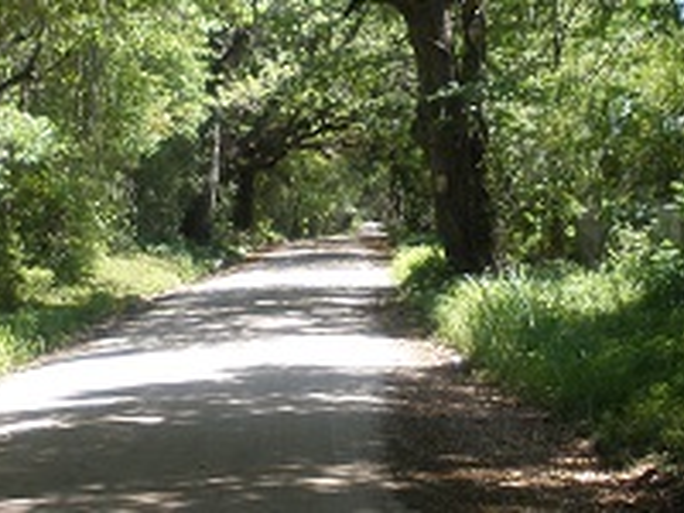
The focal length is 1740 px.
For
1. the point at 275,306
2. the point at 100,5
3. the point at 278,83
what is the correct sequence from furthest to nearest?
the point at 278,83 → the point at 275,306 → the point at 100,5

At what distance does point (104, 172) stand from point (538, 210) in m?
10.6

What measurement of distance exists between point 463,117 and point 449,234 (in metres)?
2.00

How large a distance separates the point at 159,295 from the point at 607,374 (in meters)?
20.7

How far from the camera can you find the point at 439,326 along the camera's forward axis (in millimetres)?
21829

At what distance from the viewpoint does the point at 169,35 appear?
2890cm

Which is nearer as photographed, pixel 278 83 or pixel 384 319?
pixel 384 319

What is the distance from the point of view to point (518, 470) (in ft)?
35.9

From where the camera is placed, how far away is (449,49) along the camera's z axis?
85.7 ft

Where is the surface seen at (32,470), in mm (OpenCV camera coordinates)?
(-1881, 1300, 10517)

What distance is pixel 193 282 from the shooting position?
39.2m

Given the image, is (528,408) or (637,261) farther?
(637,261)

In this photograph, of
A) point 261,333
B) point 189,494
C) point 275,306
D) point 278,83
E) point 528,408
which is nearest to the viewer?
point 189,494

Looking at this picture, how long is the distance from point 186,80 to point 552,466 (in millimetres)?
27256

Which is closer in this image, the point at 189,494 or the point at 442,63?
the point at 189,494

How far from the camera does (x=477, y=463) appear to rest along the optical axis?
11163 mm

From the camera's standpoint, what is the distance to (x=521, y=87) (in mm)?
24495

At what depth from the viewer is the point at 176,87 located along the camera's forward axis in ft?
124

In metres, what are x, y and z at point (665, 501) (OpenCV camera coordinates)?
(1.73, 1.31, 9.45)

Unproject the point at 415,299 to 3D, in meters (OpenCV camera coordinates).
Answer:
(1.13, 0.66, 26.96)

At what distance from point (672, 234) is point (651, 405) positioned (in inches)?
334

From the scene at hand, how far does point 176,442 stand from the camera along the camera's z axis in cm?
1162

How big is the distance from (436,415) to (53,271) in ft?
57.2
